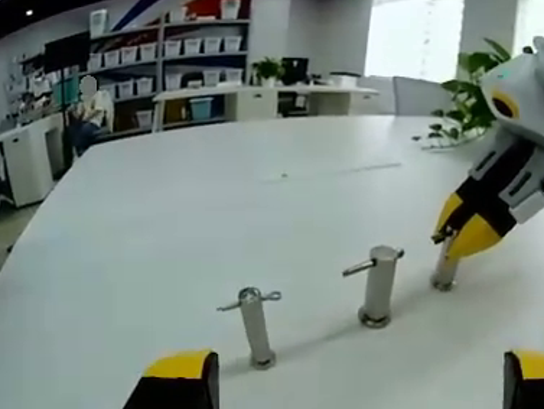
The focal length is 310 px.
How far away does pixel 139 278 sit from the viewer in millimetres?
286

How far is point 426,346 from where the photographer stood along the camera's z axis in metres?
0.188

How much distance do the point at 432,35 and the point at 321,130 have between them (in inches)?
120.60

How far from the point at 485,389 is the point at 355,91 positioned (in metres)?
3.339

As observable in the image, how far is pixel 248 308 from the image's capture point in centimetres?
16.9

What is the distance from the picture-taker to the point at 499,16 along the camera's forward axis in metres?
1.816

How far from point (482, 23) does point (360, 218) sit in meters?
3.000

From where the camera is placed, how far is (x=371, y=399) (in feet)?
0.516

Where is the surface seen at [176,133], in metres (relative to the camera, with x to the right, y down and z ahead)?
(-0.311, -0.221, 0.926)

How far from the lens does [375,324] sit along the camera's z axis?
0.213 metres

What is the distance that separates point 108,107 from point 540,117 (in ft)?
15.344

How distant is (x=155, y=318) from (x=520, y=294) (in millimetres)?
344

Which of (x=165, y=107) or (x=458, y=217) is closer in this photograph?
(x=458, y=217)

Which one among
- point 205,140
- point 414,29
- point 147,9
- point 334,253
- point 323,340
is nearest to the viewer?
point 323,340

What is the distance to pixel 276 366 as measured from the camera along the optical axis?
190mm

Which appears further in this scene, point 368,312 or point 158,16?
point 158,16

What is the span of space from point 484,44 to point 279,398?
3165mm

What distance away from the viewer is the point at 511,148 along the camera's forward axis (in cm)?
19.7

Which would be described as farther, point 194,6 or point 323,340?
point 194,6

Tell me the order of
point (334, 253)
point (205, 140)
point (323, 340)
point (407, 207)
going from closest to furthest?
1. point (323, 340)
2. point (334, 253)
3. point (407, 207)
4. point (205, 140)

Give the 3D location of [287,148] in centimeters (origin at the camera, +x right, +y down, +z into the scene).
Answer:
(3.4, -13.0, 70.4)

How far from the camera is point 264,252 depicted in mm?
322

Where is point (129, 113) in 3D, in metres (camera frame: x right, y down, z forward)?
(-2.520, -1.521, 4.670)
